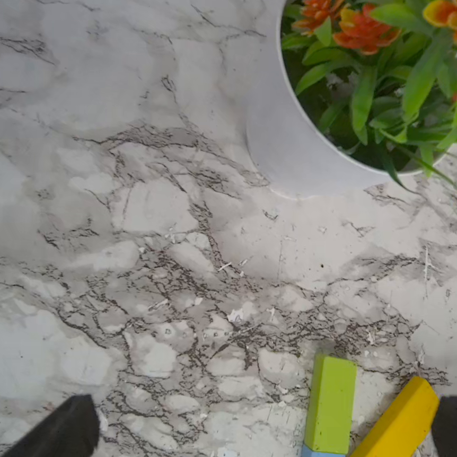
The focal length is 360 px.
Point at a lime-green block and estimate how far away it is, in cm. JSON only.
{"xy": [330, 409], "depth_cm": 26.3}
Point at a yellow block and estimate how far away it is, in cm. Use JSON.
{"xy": [386, 448], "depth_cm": 27.2}
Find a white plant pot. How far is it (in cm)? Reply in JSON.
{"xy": [305, 168], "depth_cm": 21.9}
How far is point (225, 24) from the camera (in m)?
0.311
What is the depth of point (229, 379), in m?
0.257
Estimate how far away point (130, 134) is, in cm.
26.4
